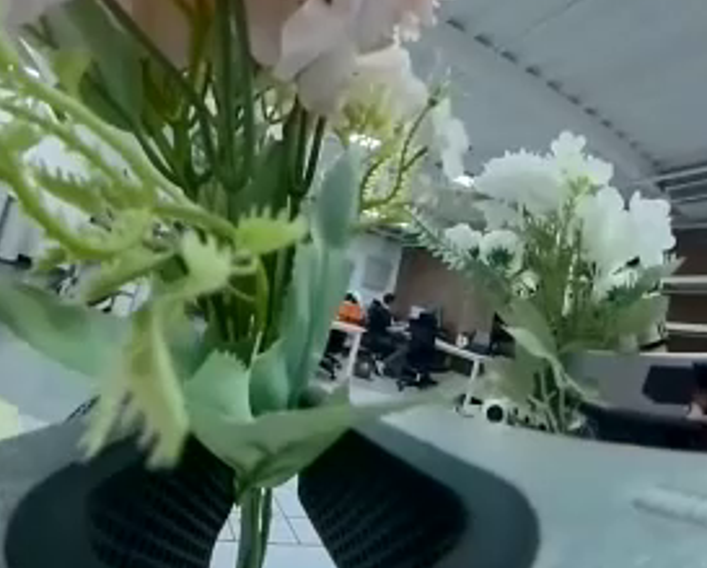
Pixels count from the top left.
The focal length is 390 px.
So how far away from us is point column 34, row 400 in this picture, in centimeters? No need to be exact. 217 cm
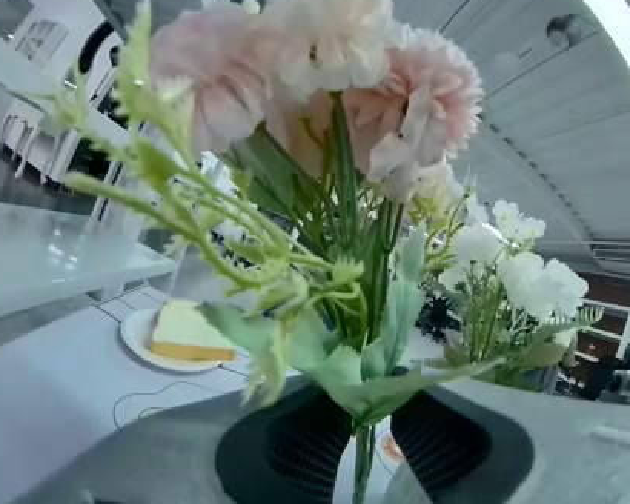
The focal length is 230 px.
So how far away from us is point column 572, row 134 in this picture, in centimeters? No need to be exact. 118 cm
